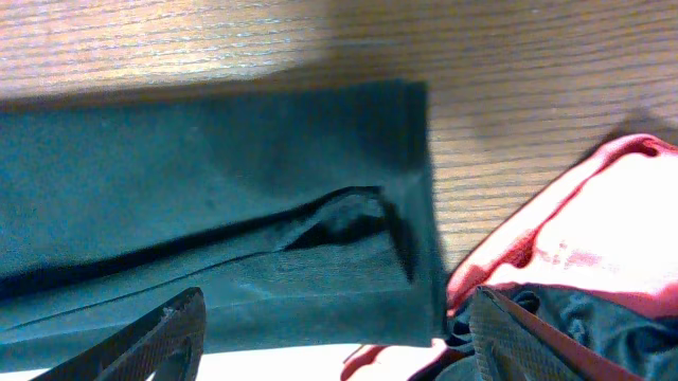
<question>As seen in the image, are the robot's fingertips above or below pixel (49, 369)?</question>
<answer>above</answer>
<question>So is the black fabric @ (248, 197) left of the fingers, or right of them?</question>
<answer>left</answer>
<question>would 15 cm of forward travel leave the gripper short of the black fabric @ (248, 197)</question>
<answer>no</answer>
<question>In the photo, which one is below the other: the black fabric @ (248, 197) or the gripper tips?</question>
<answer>the gripper tips</answer>
